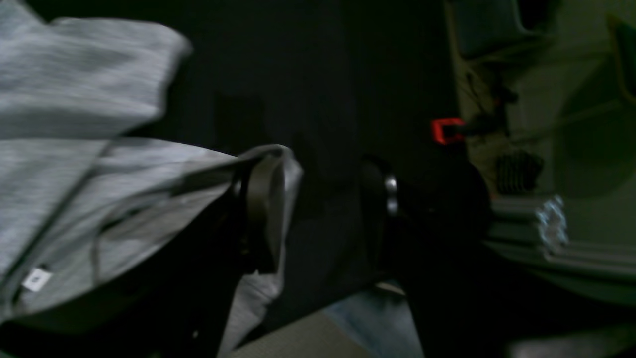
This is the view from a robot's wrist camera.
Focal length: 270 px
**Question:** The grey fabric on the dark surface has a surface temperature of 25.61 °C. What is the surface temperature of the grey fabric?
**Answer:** The grey fabric's surface temperature is 25.61 °C.

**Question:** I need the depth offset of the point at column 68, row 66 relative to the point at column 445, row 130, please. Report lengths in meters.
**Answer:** -0.198

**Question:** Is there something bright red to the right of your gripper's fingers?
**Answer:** Yes, there is.

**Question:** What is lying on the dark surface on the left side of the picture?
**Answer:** A crumpled grey cloth

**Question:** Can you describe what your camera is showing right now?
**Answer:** Two dark gripper fingers reach over a black surface with a crumpled grey cloth on the left, while a cluttered floor with a small red object is visible on the right.

